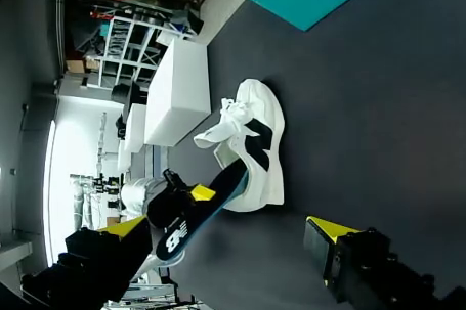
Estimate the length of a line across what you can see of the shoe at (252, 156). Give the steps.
Real size ≈ 24.1 cm
Edges: (226, 99), (274, 203)
Size in the image = √((274 - 226)² + (203 - 99)²) = 115 px
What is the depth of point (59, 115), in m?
3.858
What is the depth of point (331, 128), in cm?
33.4
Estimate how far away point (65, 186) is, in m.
3.586
